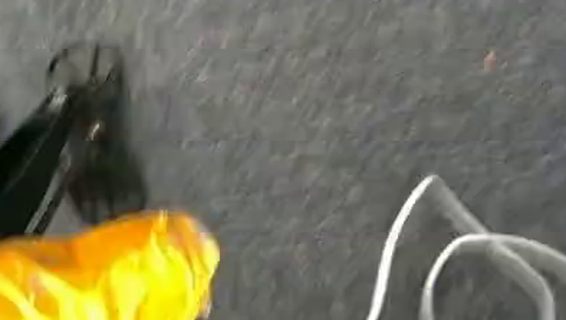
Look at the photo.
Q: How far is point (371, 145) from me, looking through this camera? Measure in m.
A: 0.72 m
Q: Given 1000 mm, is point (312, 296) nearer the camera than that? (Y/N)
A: Y
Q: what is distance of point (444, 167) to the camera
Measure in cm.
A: 71 cm
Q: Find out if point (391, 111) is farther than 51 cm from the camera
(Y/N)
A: Y
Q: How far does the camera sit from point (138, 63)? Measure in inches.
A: 31 in
